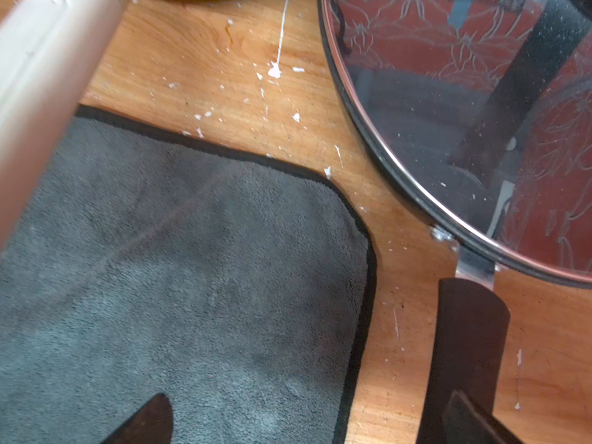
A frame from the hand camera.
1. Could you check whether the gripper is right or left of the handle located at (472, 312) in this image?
Left
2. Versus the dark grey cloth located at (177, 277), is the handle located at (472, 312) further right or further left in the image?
Right
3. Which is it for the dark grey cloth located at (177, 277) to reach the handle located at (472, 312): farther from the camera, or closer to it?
Closer
